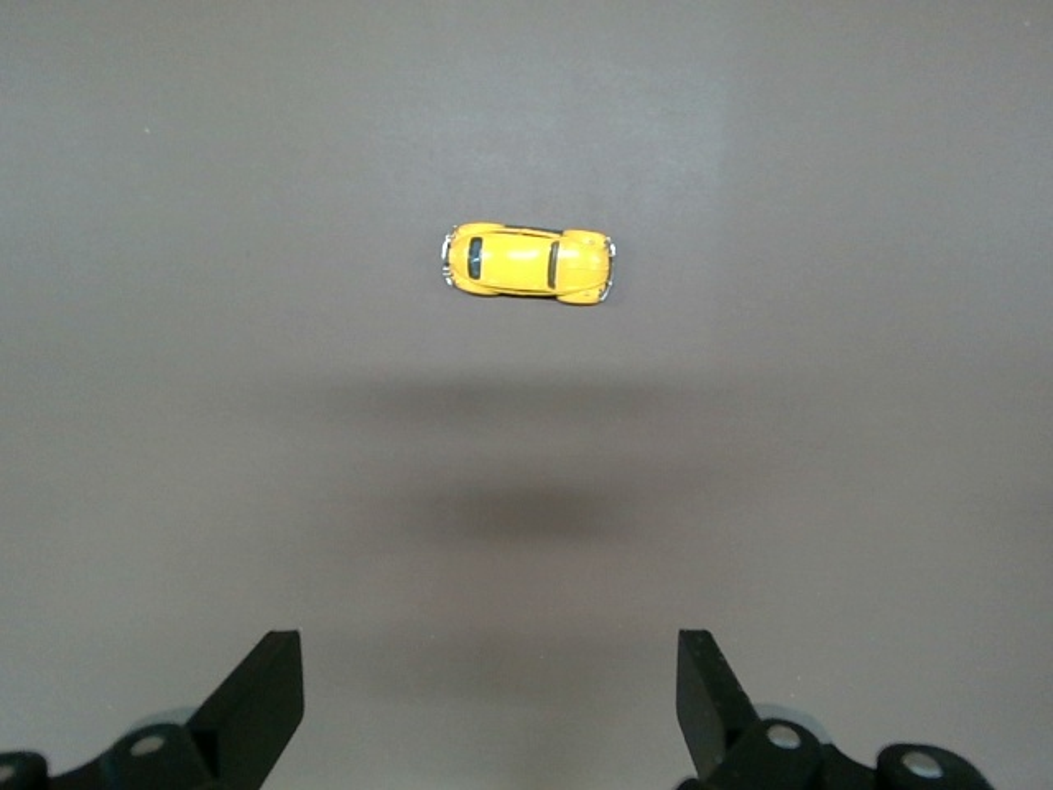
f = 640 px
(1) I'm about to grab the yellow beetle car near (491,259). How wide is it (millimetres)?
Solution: 43 mm
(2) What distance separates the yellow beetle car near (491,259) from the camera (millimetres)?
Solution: 402 mm
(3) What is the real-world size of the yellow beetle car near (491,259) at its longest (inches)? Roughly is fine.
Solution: 4 in
